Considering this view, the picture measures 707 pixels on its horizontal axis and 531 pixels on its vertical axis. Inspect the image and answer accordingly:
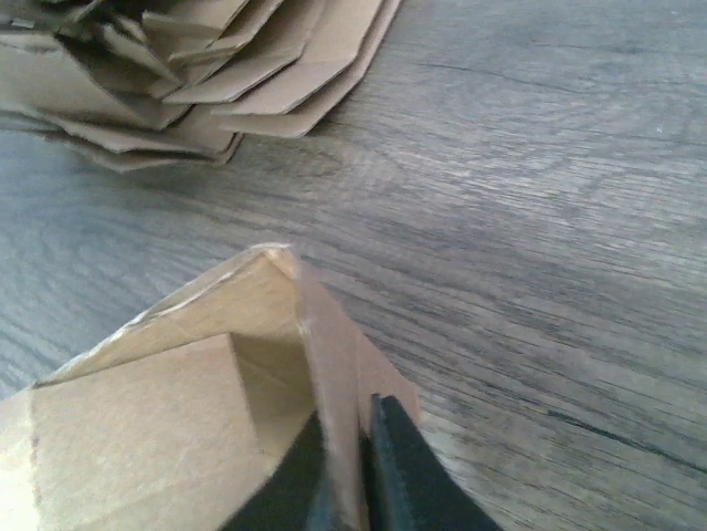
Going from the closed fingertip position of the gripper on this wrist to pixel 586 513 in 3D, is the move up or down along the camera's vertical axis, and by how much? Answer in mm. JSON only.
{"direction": "down", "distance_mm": 41}

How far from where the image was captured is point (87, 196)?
0.279m

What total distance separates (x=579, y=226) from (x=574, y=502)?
95 mm

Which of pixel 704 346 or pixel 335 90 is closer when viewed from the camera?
pixel 704 346

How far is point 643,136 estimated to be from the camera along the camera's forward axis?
6.60 inches

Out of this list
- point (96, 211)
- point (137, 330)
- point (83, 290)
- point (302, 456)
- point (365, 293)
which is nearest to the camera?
point (302, 456)

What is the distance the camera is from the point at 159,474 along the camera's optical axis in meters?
0.080

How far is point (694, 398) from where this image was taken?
13.1 centimetres

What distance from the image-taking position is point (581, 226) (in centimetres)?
16.3

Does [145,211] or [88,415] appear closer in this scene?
[88,415]

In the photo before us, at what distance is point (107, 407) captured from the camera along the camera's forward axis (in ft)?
0.280

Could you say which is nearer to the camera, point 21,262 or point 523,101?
point 523,101

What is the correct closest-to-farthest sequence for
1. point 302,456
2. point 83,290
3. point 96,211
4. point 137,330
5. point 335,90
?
point 302,456
point 137,330
point 335,90
point 83,290
point 96,211

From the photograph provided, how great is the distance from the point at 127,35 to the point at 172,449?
0.249 m

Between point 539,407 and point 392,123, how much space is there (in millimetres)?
144

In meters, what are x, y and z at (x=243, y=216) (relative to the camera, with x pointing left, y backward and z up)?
(0.056, -0.225, 0.026)

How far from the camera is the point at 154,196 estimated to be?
0.840ft

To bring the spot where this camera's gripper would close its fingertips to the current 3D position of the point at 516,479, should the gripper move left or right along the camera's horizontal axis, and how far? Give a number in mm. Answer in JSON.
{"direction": "right", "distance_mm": 52}

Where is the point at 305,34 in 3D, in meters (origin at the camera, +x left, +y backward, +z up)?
(0.027, -0.251, 0.135)

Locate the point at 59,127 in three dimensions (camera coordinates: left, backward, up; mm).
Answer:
(147, -214, 69)

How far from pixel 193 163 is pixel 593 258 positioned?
21.5 cm

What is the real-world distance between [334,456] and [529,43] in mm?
211

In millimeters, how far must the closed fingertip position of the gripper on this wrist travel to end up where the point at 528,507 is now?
80

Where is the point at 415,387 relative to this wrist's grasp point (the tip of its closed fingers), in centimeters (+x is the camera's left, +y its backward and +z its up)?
(-2.3, -6.6, -1.1)

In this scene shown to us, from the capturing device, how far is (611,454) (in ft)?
0.436

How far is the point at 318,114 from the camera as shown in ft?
0.688

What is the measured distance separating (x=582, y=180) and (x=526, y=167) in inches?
0.88
